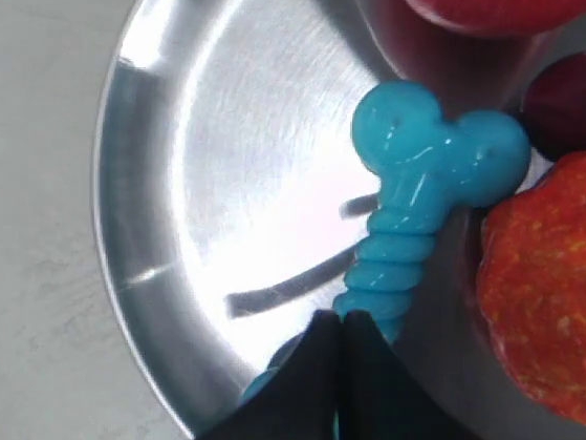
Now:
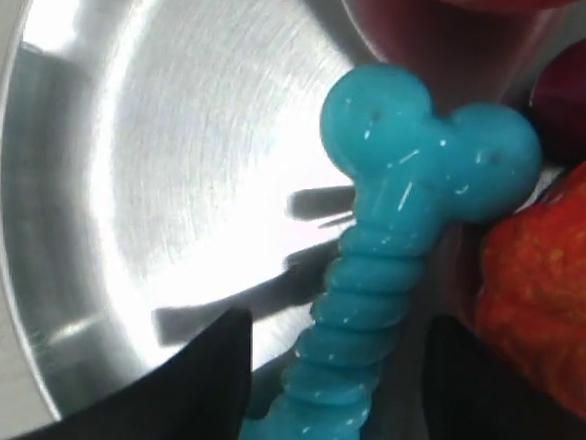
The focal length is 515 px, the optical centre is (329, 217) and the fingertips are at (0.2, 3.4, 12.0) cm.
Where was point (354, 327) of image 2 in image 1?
[379, 289]
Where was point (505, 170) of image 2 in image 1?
[500, 163]
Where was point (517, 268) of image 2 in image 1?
[508, 238]
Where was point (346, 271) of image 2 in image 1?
[372, 245]
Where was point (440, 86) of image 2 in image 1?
[451, 98]
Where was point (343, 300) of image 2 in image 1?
[370, 268]
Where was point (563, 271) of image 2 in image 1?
[541, 238]
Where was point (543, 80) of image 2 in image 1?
[531, 90]
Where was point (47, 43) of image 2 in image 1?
[138, 61]
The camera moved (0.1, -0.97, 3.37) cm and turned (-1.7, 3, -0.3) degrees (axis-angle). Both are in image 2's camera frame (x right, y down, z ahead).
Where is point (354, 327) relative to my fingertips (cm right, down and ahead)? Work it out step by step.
Same point in image 1: (379, 289)
Lens distortion: small
Corrected for the turn = (379, 289) rotated by (1.7, -3, 0.3) degrees = (351, 273)
Disparity in y = 273 - 327 = -54 px
Pixels from centre = 273 - 217 = 56 px
Depth = (focal length · move down - pixels from centre · move ahead) / disparity = (515 · (-0.97) - 56 · 3.37) / (-54) = (-499.55 - 188.72) / (-54) = -688.27 / (-54) = 12.7 cm
Right of the camera = (x - centre x) · depth / focal length = (354 - 329) · 12.7 / 515 = 0.6 cm
Down from the camera = (y - centre y) · depth / focal length = (327 - 217) · 12.7 / 515 = 2.7 cm
From the fingertips = (right, down, depth) - fingertips = (0.6, 2.7, 12.7) - (0.2, 3.4, 12.0) = (0.4, -0.7, 0.7) cm
Between the fingers? maybe
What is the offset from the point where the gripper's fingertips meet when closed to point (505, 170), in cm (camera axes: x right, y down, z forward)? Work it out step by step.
Same point in image 1: (500, 163)
Lens distortion: small
Corrected for the turn = (500, 163) rotated by (1.7, -3, 0.3) degrees = (471, 149)
Disparity in x = 471 - 505 = -34 px
Pixels from centre = 471 - 329 = 142 px
Depth = (focal length · move right - pixels from centre · move ahead) / disparity = (515 · 0.1 - 142 · 3.37) / (-34) = (51.5 - 478.54) / (-34) = -427.04 / (-34) = 12.6 cm
Right of the camera = (x - centre x) · depth / focal length = (505 - 329) · 12.6 / 515 = 4.3 cm
Down from the camera = (y - centre y) · depth / focal length = (170 - 217) · 12.6 / 515 = -1.1 cm
From the fingertips = (right, down, depth) - fingertips = (4.3, -1.1, 12.6) - (0.2, 3.4, 12.0) = (4.1, -4.5, 0.6) cm
Between the fingers? no
